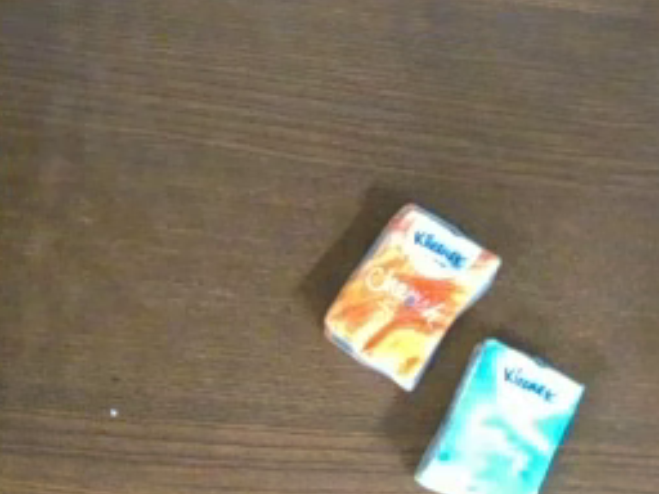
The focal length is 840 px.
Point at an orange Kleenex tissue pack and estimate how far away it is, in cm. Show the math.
Location: (420, 279)
Endpoints: (364, 361), (455, 230)
Span in the image = sqrt((455 - 364)**2 + (361 - 230)**2) = 160 px
Real span ~ 7.8 cm
Depth = focal length * real span / span in the image = 840 * 7.8 / 160 = 41.0 cm
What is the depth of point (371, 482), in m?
0.404
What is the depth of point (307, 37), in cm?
45.0
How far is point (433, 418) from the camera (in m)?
0.411
